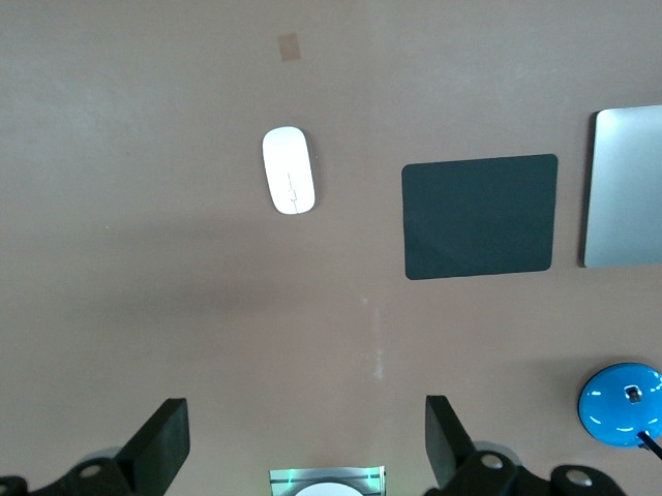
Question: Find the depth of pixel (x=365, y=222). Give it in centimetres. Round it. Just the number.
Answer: 55

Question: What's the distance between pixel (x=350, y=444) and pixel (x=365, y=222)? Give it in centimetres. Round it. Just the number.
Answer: 37

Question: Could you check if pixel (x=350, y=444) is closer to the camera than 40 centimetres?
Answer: Nope.

